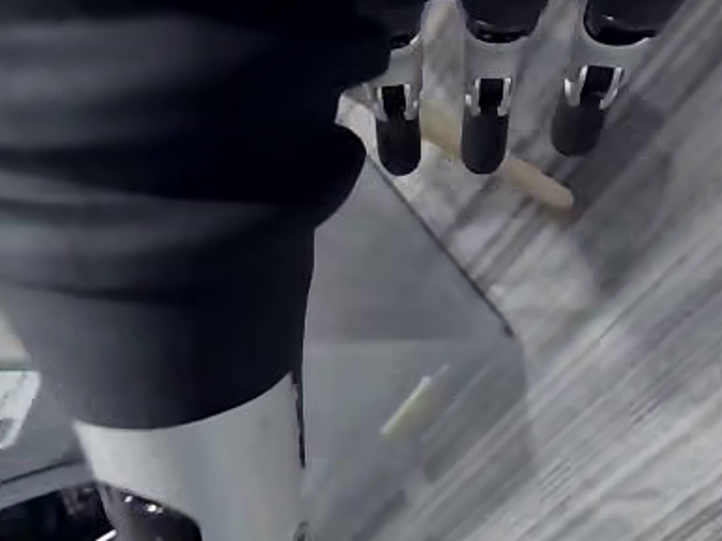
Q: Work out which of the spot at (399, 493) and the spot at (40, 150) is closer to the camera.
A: the spot at (40, 150)
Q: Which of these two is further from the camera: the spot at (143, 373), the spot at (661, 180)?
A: the spot at (661, 180)
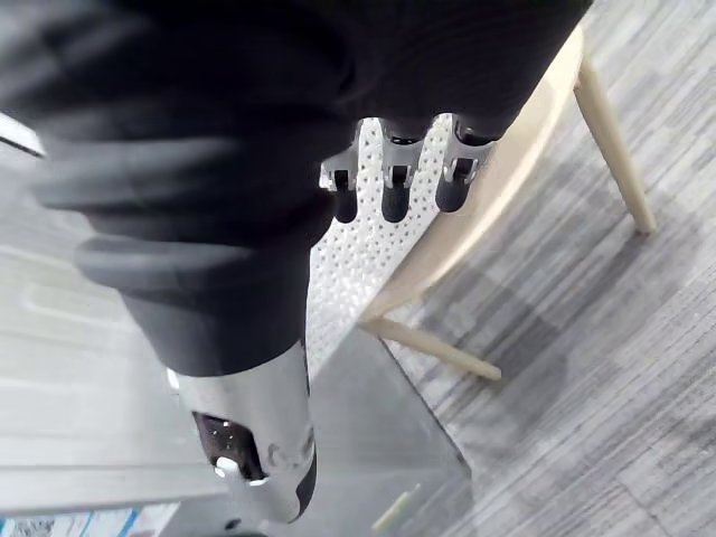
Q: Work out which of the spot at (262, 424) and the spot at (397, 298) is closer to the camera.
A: the spot at (262, 424)
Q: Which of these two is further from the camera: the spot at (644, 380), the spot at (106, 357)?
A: the spot at (644, 380)
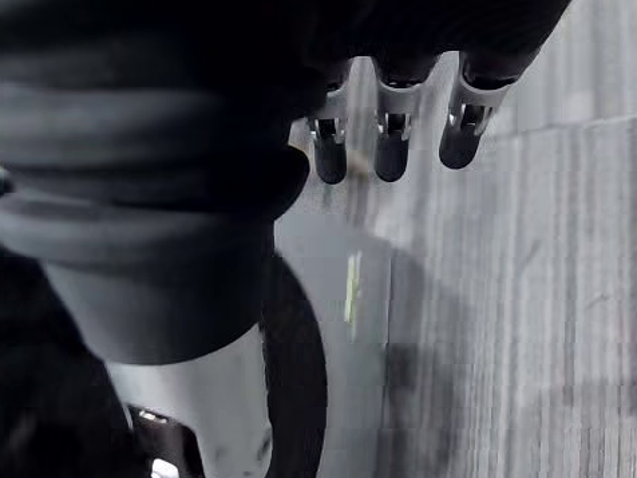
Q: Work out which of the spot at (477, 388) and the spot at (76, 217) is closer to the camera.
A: the spot at (76, 217)
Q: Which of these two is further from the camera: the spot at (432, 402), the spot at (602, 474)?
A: the spot at (432, 402)
